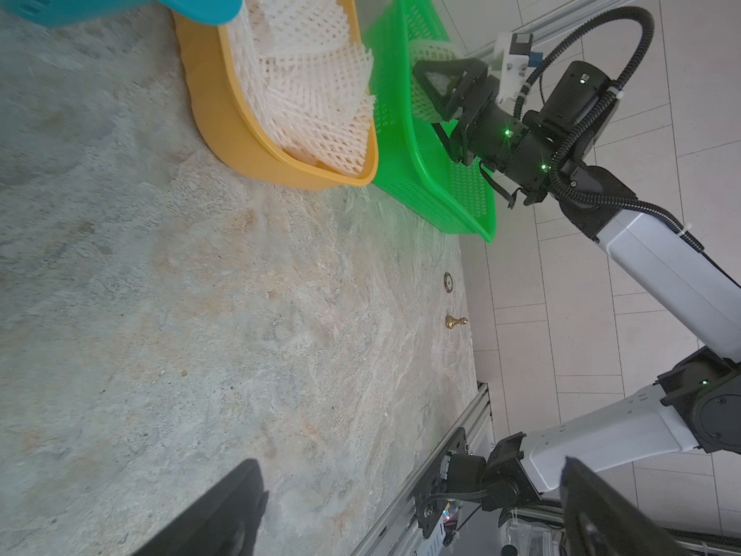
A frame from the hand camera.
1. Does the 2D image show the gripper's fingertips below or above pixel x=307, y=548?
In the 2D image, the gripper's fingertips are above pixel x=307, y=548.
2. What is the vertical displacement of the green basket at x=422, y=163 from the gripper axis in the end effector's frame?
Offset is 5.2 cm up.
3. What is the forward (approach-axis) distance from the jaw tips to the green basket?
Around 30.4 cm forward.
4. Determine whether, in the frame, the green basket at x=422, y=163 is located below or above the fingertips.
In the frame, the green basket at x=422, y=163 is above the fingertips.
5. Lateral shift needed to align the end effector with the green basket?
Roughly 0.9 cm to the right.
